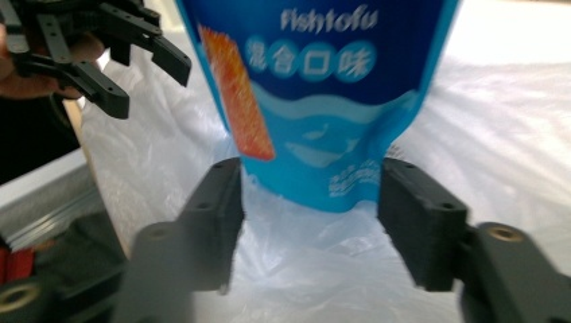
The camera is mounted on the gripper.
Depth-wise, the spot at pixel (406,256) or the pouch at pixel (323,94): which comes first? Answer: That would be the spot at pixel (406,256).
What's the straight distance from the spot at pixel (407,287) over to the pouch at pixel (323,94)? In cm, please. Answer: Around 11 centimeters.
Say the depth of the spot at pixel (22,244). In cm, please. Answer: Its depth is about 114 centimeters.
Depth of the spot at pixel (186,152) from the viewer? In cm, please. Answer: It's about 26 centimeters away.
